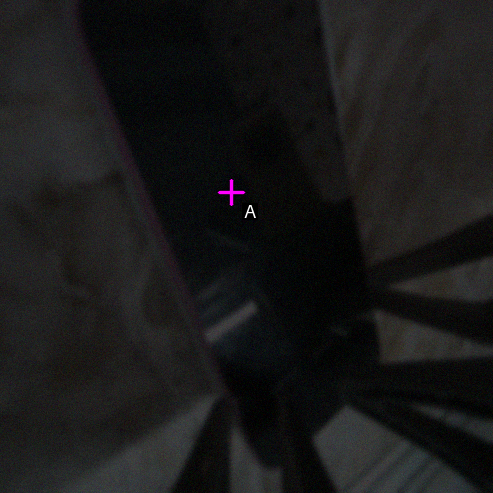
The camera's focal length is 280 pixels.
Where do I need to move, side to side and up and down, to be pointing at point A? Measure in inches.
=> Left: 0.3 inches; up: 2.6 inches.
